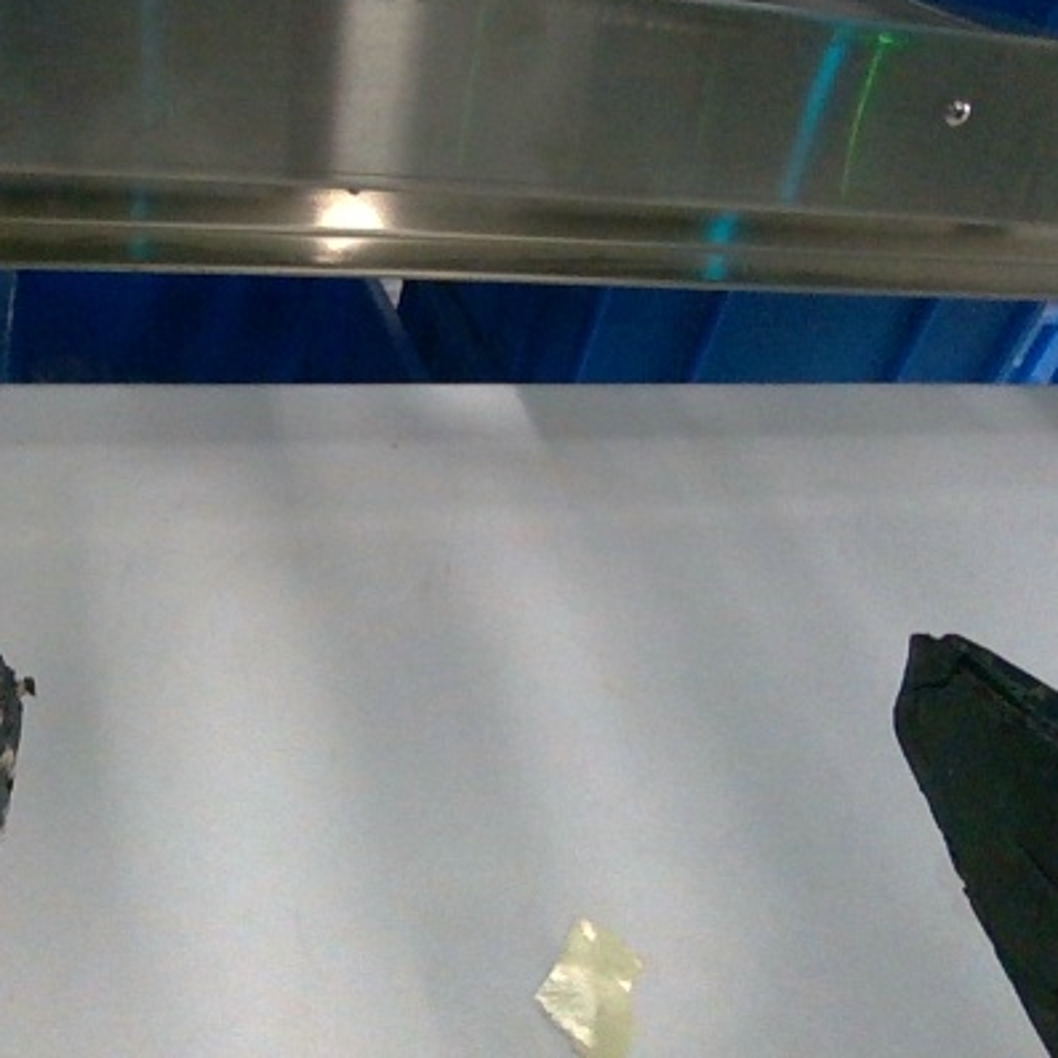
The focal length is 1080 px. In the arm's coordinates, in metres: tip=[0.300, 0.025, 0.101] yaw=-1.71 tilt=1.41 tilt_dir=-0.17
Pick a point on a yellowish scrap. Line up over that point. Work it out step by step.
Yellowish scrap: at (592, 987)
Going straight down, the gripper lands: below the image
Offset right in the image ≈ 0.082 m
Offset up in the image ≈ 0.062 m
Image right, in the arm's axes = (cos(yaw), sin(yaw)) = (cos(-1.71), sin(-1.71)) = (-0.139, -0.990)
Image up, in the arm's axes = (-sin(yaw), cos(yaw)) = (0.990, -0.139)
Move = offset right × image right + offset up × image up = 0.082 × (-0.139, -0.990) + 0.062 × (0.990, -0.139) = (0.050, -0.090) m
Target = tip + move = (0.300, 0.025) + (0.050, -0.090) = (0.350, -0.065) m
Distance to move = √(0.050² + (-0.090)²) = 0.103 m
Lined up before moving (within 0.02 m)? 0.103 ≥ 0.02, so no
